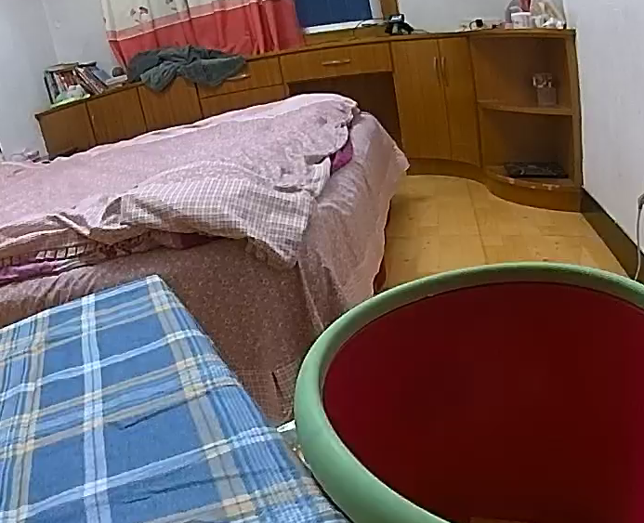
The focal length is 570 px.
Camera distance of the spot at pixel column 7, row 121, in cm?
322.2 centimetres
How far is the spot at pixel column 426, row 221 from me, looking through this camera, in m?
2.422 metres
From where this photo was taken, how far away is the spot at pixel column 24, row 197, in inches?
67.6 inches
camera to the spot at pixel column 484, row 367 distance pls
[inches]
15.9 inches
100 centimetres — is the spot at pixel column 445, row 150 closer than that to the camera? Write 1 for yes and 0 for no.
0
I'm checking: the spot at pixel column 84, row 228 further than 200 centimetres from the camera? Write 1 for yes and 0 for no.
0
